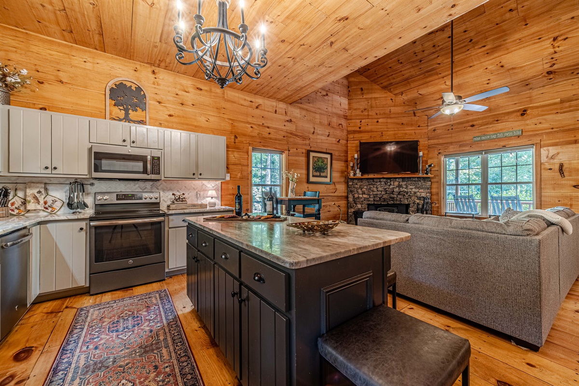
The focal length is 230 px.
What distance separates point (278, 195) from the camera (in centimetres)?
492

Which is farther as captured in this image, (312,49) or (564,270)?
(312,49)

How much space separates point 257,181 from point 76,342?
334 centimetres

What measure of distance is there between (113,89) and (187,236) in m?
2.59

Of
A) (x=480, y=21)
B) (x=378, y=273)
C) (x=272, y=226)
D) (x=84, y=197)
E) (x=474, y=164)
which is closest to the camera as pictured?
(x=378, y=273)

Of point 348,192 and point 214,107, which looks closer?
point 214,107

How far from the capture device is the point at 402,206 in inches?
225

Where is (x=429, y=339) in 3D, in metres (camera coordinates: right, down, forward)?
(0.57, 0.59, 0.95)

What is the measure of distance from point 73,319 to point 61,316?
0.17m

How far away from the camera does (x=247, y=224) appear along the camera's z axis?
1.92m

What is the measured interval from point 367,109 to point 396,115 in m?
0.71

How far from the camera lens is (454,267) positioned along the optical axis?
2035mm

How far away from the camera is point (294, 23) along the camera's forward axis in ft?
8.89

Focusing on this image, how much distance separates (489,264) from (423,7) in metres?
2.57

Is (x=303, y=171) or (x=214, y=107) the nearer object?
(x=214, y=107)

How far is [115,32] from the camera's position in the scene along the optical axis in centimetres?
285

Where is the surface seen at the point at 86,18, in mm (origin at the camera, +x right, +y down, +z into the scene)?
(-2282, -1963, 2637)

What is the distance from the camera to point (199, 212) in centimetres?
343

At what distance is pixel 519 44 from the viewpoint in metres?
3.96

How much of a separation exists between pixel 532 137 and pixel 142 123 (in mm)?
6860

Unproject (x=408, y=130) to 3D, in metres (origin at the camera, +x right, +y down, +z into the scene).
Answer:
(2.99, -1.57, 5.91)

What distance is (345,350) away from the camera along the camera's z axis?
0.90 metres

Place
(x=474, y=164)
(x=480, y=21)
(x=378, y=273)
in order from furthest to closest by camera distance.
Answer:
(x=474, y=164)
(x=480, y=21)
(x=378, y=273)
